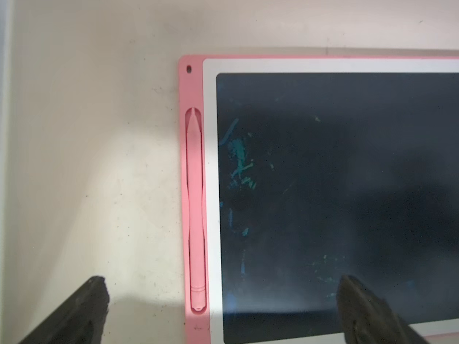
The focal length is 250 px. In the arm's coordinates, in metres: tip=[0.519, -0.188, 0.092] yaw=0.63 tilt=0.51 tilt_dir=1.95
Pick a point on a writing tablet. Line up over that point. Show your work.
Writing tablet: pixel (369, 208)
Where the gripper would land: (202, 235)
Offset right in the picture ≈ 0.111 m
Offset up in the picture ≈ 0.013 m
Picture right, in the arm's axes = (cos(yaw), sin(yaw)) = (cos(0.63), sin(0.63)) = (0.808, 0.589)
Picture up, in the arm's axes = (-sin(yaw), cos(yaw)) = (-0.589, 0.808)
Move = offset right × picture right + offset up × picture up = 0.111 × (0.808, 0.589) + 0.013 × (-0.589, 0.808) = (0.082, 0.076) m
Goal = tip + move = (0.519, -0.188) + (0.082, 0.076) = (0.601, -0.112) m
Length of the move = √(0.082² + 0.076²) = 0.112 m
Already lined up (within 0.02 m)? 0.112 ≥ 0.02, so no
